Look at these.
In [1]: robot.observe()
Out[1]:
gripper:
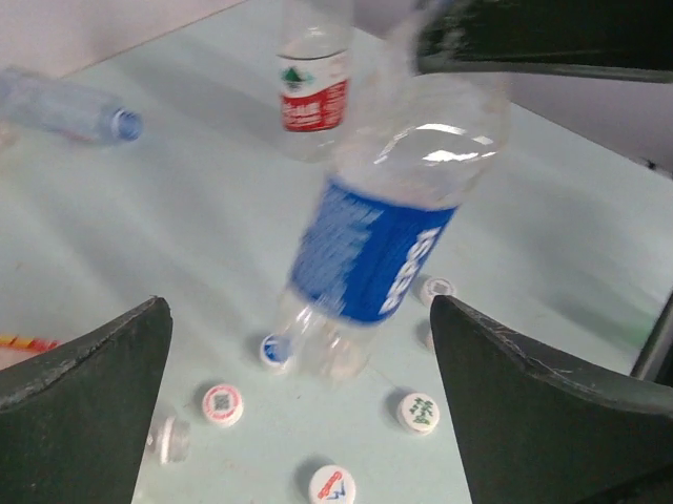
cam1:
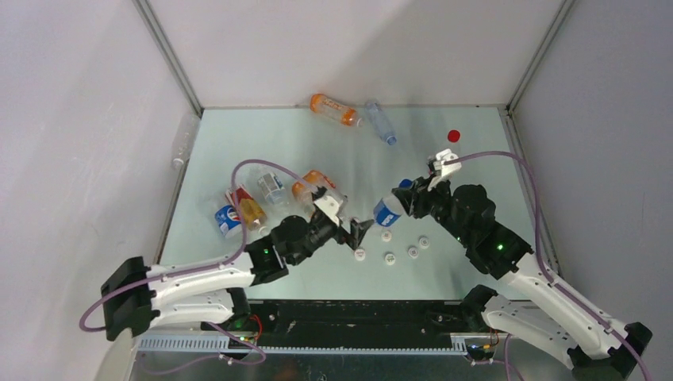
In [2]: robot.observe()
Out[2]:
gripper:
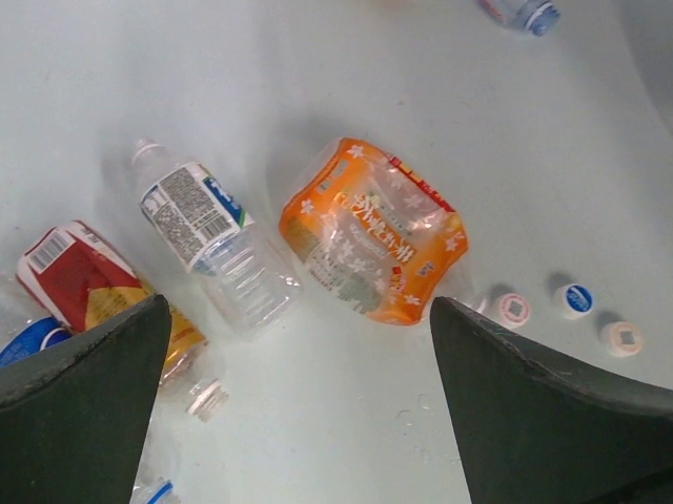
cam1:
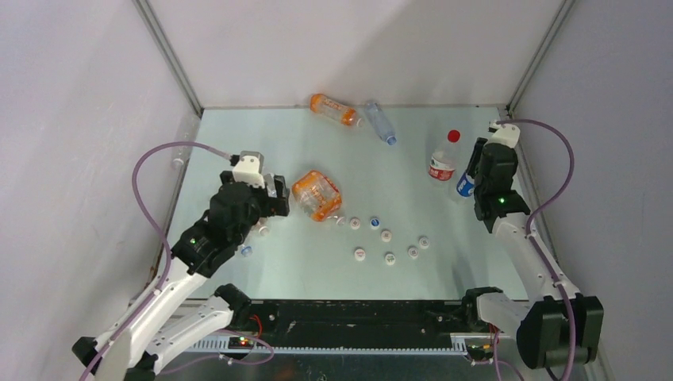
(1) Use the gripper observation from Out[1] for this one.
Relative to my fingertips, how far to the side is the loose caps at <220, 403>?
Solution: 5.8 centimeters to the left.
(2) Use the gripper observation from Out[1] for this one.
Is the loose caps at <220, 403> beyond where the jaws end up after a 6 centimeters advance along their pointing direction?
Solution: No.
